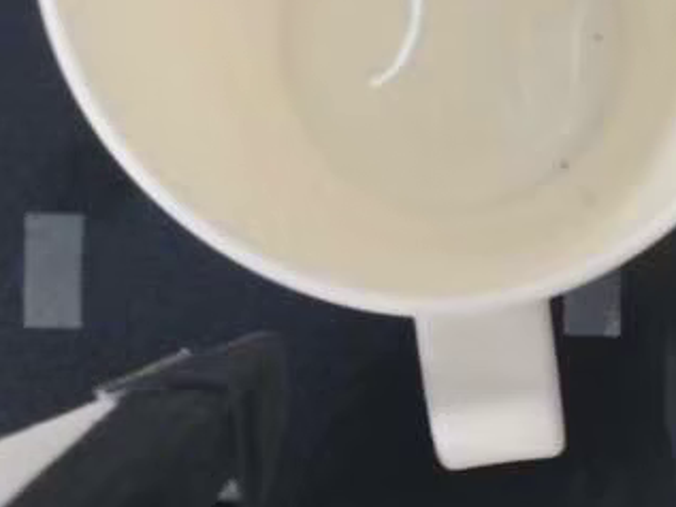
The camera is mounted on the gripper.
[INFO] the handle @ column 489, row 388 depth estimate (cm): 15
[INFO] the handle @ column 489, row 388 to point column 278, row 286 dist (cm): 8
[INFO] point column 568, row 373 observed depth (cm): 22
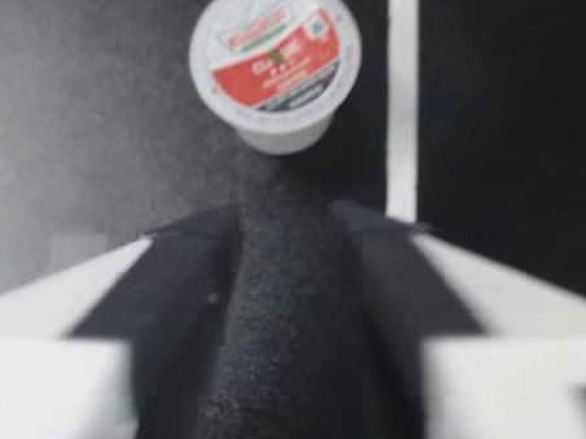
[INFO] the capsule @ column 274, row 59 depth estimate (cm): 24
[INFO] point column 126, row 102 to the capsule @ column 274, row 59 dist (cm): 6
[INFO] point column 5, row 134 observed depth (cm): 28
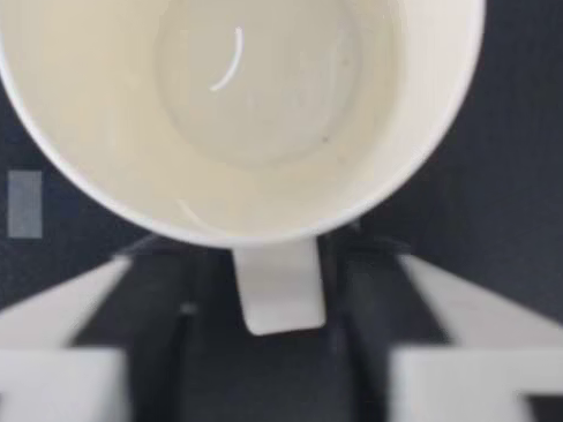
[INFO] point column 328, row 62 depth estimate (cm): 20
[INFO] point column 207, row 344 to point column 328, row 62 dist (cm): 9
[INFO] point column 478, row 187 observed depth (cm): 21
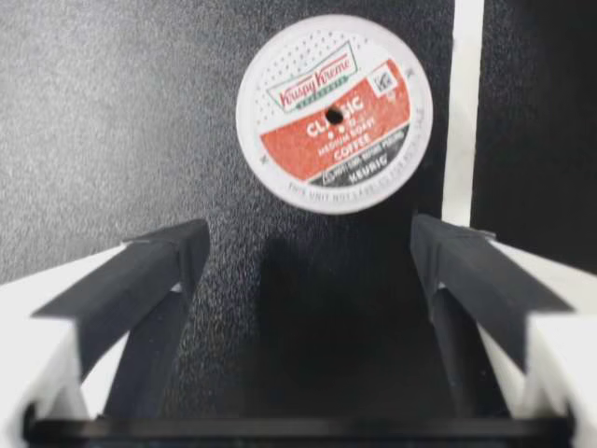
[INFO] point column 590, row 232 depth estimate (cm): 18
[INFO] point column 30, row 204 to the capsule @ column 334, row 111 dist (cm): 11
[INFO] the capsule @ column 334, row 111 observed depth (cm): 15
